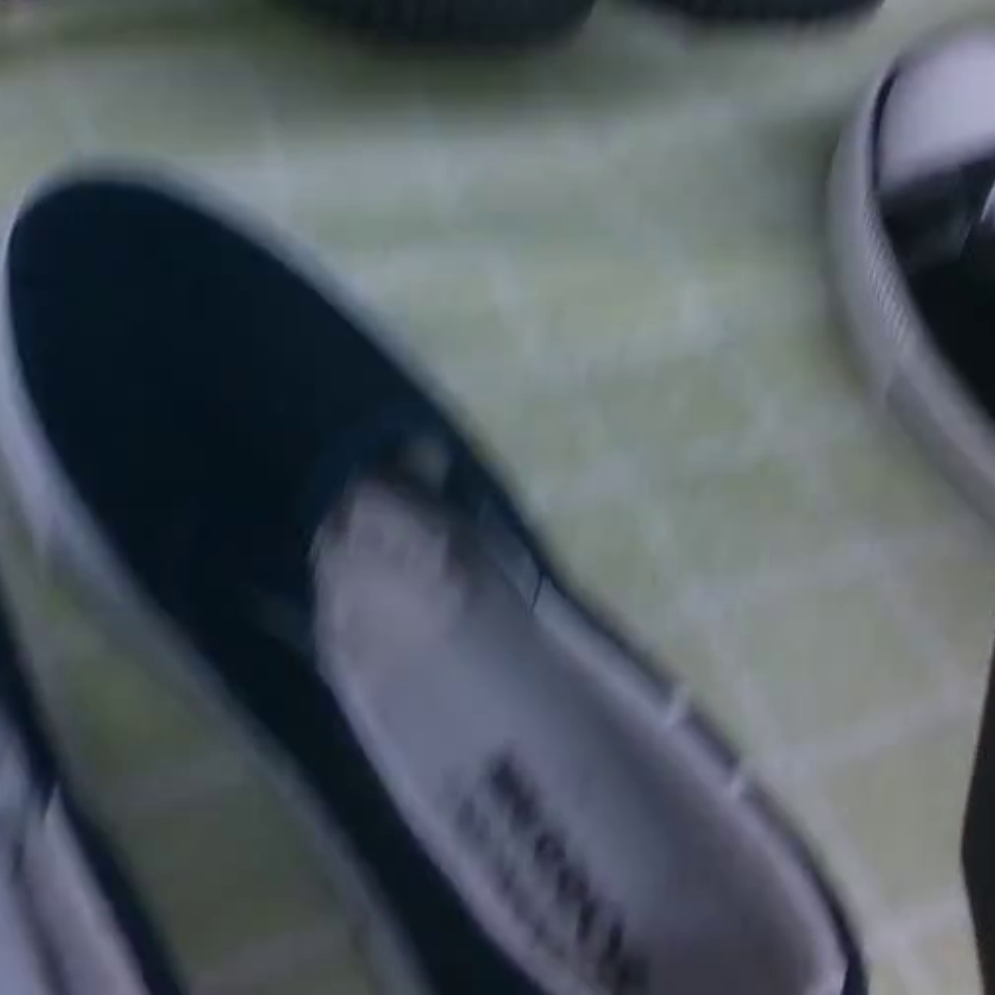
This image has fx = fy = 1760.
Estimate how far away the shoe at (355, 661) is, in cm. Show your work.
Physical size ~ 6.8 cm
Edge pixels: (251, 742), (529, 527)
Size in the image = sqrt((529 - 251)**2 + (742 - 527)**2) = 351 px
Distance from the camera = focal length * physical size / size in the image = 1760 * 6.8 / 351 = 34.1 cm
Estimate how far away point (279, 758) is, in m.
0.34
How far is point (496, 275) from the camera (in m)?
0.48
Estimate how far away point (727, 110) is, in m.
0.55
